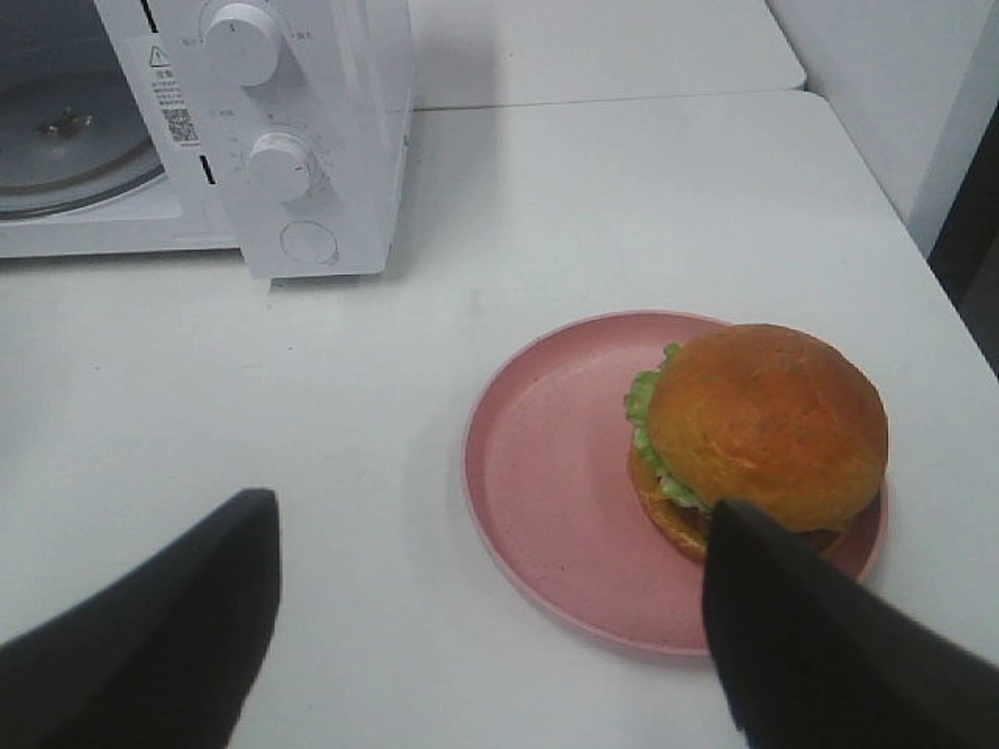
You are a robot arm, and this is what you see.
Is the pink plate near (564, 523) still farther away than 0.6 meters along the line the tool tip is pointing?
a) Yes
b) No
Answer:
b)
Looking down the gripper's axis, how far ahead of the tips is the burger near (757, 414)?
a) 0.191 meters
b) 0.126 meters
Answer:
a)
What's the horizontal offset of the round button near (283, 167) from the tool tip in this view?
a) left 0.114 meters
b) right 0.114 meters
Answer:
a)
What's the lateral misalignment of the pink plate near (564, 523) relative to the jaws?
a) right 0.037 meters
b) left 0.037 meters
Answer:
a)
